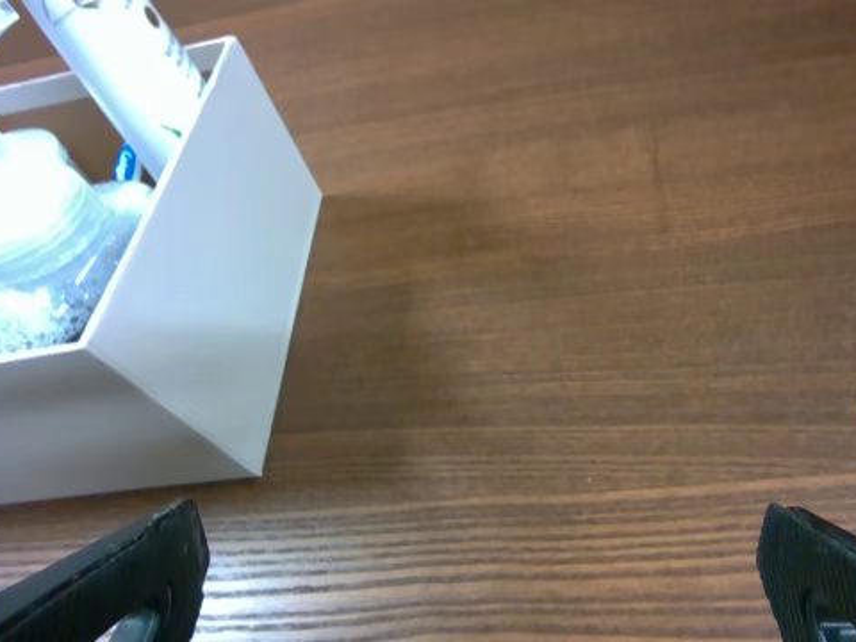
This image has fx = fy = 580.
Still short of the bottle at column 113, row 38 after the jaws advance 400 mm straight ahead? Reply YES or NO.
NO
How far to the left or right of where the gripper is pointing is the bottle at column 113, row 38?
left by 148 mm
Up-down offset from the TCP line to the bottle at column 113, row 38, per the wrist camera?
up by 78 mm
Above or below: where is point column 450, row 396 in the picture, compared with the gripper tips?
above
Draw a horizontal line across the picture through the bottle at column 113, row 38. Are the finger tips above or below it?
below
